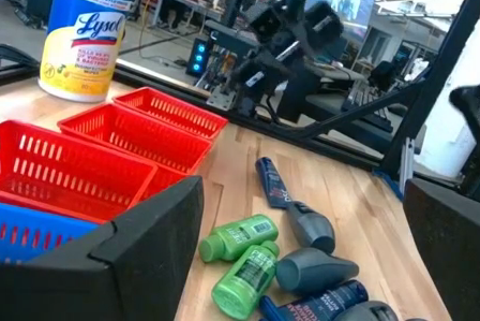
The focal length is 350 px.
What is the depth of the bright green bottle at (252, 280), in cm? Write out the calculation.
Physical span ≈ 3.3 cm
Edges: (233, 264), (264, 291)
Span in the image = √((264 - 233)² + (291 - 264)²) = 41 px
Distance from the camera = focal length · physical span / span in the image = 350 · 3.3 / 41 = 28.2 cm
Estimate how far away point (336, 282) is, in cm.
32.6
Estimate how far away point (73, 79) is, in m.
0.515
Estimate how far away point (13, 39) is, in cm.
253.1
